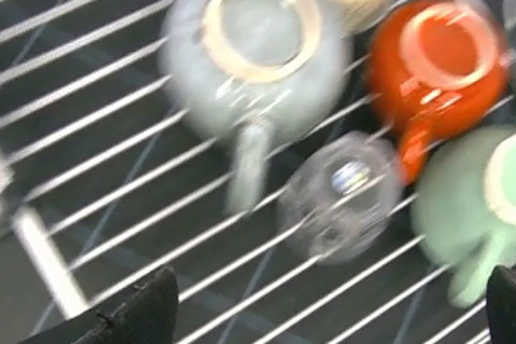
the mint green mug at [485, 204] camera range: 312mm
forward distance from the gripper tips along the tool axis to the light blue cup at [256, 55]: 152mm
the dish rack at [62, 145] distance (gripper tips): 296mm
